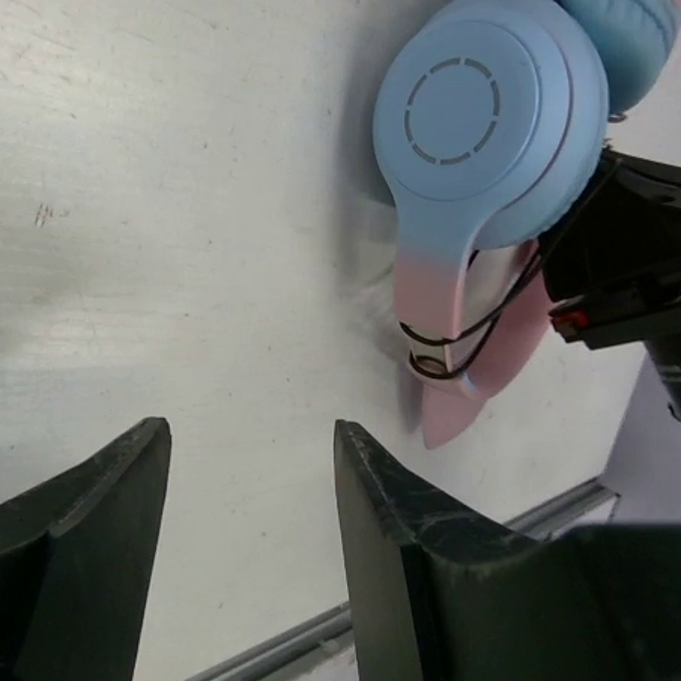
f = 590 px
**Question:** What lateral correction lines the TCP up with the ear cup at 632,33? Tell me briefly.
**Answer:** Best guess: 0.130 metres to the right.

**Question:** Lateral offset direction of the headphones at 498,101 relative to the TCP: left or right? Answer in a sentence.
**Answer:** I'd say right.

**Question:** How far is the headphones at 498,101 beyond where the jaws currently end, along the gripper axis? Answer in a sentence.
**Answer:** That'd be 0.107 metres.

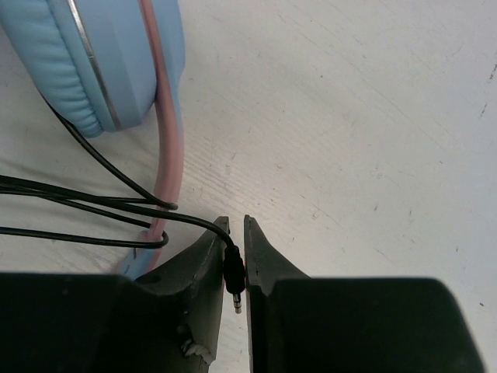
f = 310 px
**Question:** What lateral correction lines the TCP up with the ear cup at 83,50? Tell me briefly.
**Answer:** Best guess: 0.042 metres to the left.

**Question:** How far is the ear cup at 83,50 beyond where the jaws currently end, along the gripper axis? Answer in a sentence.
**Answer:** That'd be 0.006 metres.

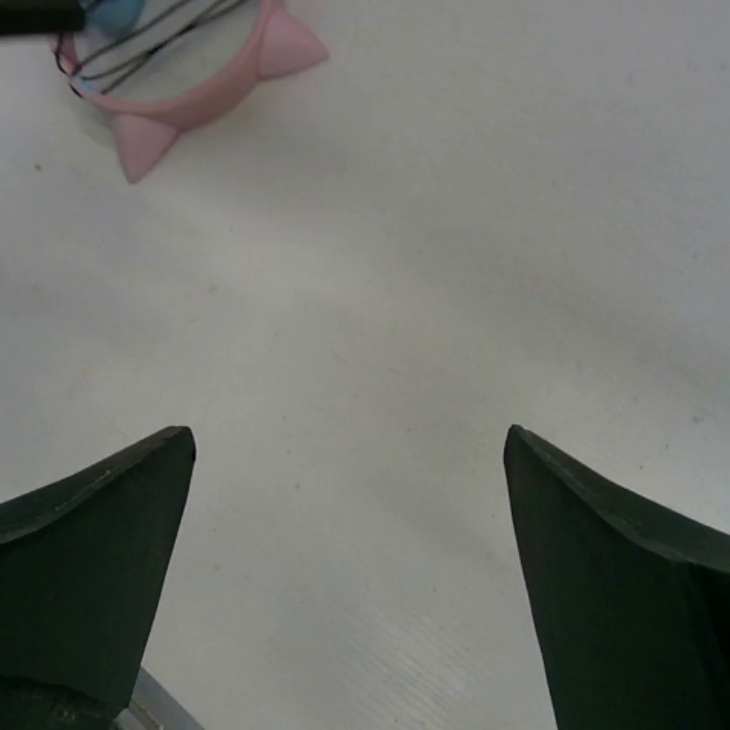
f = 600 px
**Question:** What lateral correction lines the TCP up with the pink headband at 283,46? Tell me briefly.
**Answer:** Best guess: 0.066 metres to the left.

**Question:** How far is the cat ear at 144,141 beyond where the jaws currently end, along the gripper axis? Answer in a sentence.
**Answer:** That'd be 0.341 metres.

